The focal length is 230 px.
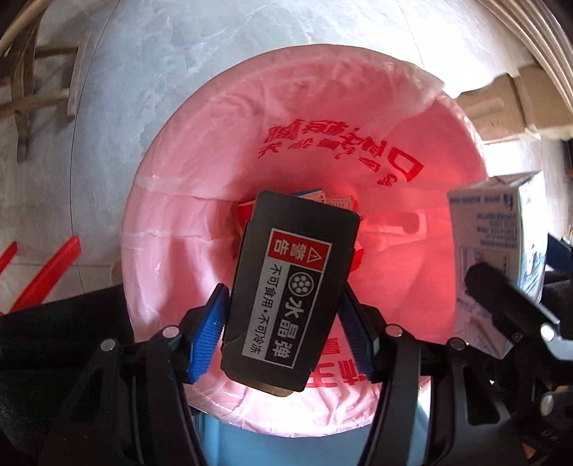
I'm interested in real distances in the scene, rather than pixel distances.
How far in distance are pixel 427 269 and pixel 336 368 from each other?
13.2cm

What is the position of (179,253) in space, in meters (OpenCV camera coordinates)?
(-0.068, 0.013, 0.134)

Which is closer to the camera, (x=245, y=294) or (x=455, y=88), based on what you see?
(x=245, y=294)

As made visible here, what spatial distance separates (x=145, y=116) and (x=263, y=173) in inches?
10.79

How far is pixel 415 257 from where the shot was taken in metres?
0.215

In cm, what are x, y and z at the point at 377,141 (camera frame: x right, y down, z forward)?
(8.0, -8.0, 17.9)

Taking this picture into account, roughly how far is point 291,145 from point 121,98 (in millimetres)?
379

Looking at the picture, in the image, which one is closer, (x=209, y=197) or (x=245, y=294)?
(x=245, y=294)

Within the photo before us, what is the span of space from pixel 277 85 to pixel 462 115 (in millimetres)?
121

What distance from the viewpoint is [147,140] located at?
323 mm

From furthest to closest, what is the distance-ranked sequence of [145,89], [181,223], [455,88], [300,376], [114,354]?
[455,88] → [145,89] → [181,223] → [300,376] → [114,354]

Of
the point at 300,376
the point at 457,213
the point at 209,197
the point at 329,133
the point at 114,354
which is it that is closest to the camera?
the point at 114,354

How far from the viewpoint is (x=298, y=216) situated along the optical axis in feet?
0.322

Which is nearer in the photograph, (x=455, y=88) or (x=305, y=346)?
(x=305, y=346)

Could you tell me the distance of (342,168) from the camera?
0.832 feet

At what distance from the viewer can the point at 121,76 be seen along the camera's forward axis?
0.289 m

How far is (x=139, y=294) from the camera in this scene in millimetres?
91

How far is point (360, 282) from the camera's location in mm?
287

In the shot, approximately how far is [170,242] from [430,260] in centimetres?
22.4

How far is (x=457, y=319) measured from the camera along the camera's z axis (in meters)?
0.089

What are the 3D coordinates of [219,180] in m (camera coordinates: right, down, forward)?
(-0.051, -0.040, 0.168)

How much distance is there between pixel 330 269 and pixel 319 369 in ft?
0.466

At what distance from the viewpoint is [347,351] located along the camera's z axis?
0.206 meters
